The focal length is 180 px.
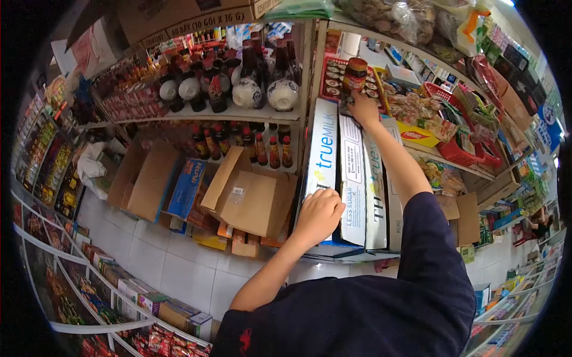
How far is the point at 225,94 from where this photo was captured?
60.9 centimetres

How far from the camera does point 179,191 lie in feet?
2.311

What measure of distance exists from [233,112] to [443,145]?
894mm

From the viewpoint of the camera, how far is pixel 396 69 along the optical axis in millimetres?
634

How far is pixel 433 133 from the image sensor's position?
1.705ft

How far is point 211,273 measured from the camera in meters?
1.145

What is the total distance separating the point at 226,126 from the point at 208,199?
0.531m

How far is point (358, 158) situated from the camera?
1.329 feet

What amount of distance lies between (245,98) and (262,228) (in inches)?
21.38

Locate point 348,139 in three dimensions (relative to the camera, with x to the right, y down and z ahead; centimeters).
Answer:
(13.7, -9.9, 42.1)

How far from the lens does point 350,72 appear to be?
52.0 centimetres

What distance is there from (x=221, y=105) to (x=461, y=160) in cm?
105.7

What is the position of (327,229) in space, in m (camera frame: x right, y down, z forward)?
(0.060, 0.083, 0.297)

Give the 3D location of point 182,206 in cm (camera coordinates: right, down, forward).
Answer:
(-46.1, 11.2, 67.5)

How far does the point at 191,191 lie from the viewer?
27.68 inches

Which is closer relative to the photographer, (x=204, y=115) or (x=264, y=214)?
(x=204, y=115)

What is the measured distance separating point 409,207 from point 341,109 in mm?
316

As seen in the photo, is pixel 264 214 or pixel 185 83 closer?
pixel 185 83

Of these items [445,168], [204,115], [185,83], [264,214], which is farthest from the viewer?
[445,168]

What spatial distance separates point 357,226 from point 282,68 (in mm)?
499

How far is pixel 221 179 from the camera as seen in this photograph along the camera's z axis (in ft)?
2.209

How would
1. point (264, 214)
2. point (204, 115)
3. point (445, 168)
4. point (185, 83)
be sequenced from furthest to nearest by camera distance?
point (445, 168), point (264, 214), point (204, 115), point (185, 83)
